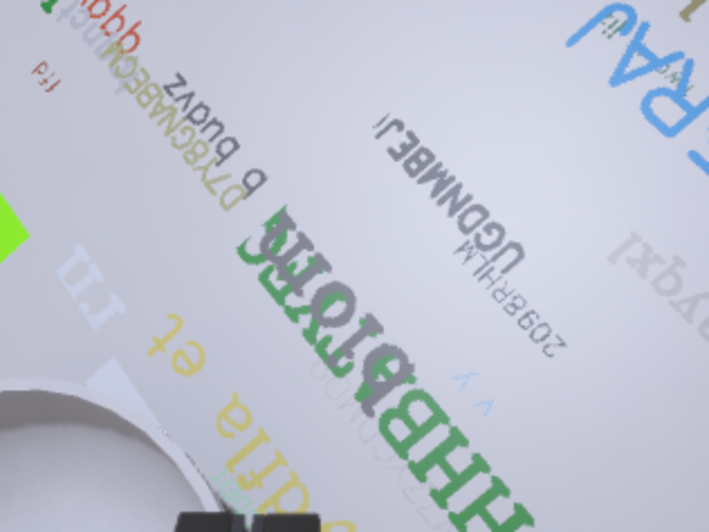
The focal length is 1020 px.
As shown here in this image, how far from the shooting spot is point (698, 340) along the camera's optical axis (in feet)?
0.784

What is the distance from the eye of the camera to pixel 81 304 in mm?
287

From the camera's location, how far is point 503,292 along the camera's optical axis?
0.835 ft

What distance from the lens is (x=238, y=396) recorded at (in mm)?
266

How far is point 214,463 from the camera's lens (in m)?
0.263

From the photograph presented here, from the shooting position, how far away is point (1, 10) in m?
0.326

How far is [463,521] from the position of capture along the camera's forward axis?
24.1 centimetres

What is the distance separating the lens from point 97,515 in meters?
0.262

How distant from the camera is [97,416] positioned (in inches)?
9.76

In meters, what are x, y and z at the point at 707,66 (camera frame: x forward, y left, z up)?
(0.257, -0.086, 0.049)

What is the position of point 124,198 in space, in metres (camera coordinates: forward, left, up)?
(0.293, 0.067, 0.019)
